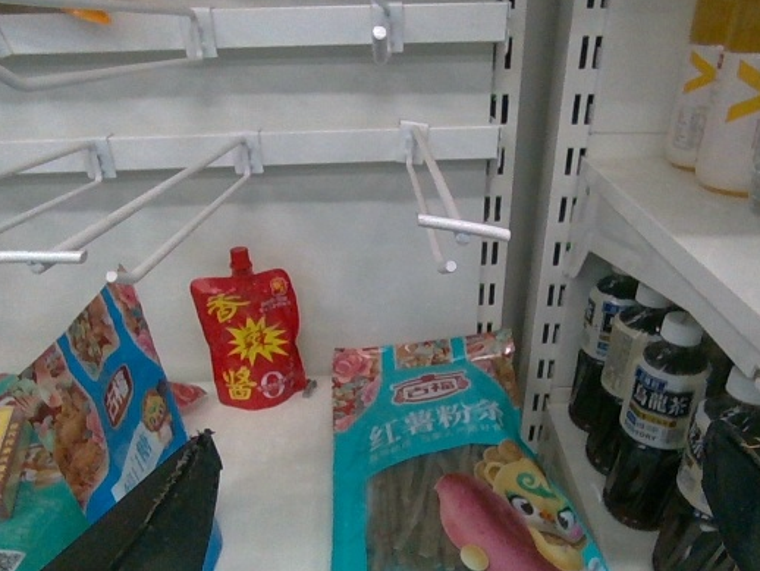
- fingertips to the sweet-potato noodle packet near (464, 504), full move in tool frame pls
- Move the gripper 3.9 centimetres to the right, 27.0 centimetres down and 23.6 centimetres forward.
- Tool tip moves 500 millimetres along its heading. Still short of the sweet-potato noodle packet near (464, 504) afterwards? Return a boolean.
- False
